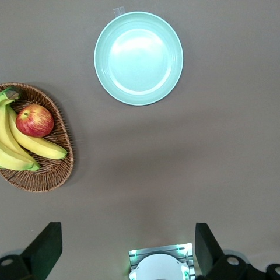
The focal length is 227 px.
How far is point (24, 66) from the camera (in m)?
0.521
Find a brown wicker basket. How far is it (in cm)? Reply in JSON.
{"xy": [43, 178], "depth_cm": 58.9}
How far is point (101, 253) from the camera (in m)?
0.684
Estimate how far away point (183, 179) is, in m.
0.615
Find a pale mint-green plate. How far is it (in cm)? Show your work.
Position in the image: (139, 58)
Edge pixels: (131, 105), (145, 12)
Size in pixels = √((145 − 131)² + (105 − 12)²) = 94 px
Physical size ≈ 19.9 cm
Distance from the camera = focal length × physical size / size in pixels = 227 × 19.9 / 94 = 48.1 cm
